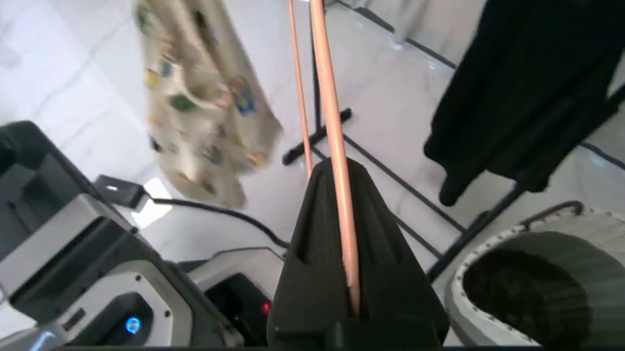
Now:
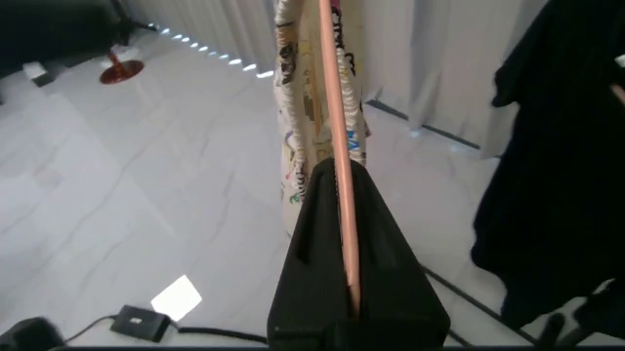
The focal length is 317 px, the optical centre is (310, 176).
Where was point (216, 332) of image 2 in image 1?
[187, 205]
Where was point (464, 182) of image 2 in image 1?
[435, 98]
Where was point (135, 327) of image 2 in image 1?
[111, 193]
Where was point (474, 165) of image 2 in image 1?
[447, 83]
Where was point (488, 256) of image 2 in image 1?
[438, 146]
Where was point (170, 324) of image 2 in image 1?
[144, 194]
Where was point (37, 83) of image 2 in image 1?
out of view
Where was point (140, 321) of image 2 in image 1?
[115, 189]
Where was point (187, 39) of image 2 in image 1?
out of view
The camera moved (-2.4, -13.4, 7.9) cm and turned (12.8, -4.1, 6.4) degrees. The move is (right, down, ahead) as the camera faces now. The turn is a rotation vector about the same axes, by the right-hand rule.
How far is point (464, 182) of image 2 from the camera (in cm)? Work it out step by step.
Match in image 1: (435, 98)
Lens distortion: small
With the camera's turn undone = (435, 98) rotated by (-12.8, 4.1, -6.4) degrees = (452, 154)
Parallax in y = 154 - 182 = -28 px
Pixels from centre = 154 - 176 = -22 px
Depth = (focal length * move down - pixels from centre * move ahead) / parallax = (317 * (-13.4) - (-22) * 7.9) / (-28) = (-4247.8 - (-173.8)) / (-28) = -4074 / (-28) = 145.5 cm
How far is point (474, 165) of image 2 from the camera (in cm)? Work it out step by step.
Match in image 1: (447, 83)
Lens distortion: small
With the camera's turn undone = (447, 83) rotated by (-12.8, 4.1, -6.4) degrees = (461, 139)
Parallax in y = 139 - 165 = -26 px
Pixels from centre = 139 - 176 = -37 px
Depth = (focal length * move down - pixels from centre * move ahead) / parallax = (317 * (-13.4) - (-37) * 7.9) / (-26) = (-4247.8 - (-292.3)) / (-26) = -3955.5 / (-26) = 152.1 cm
